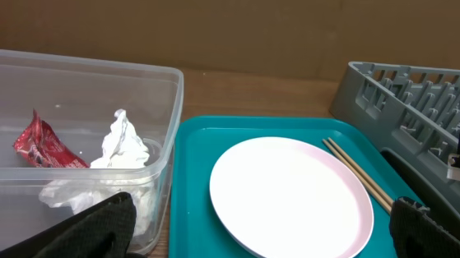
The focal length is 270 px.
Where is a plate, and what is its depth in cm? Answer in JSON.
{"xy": [291, 203], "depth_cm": 30.9}
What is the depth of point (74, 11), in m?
0.50
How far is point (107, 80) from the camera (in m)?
0.32
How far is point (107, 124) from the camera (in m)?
0.35
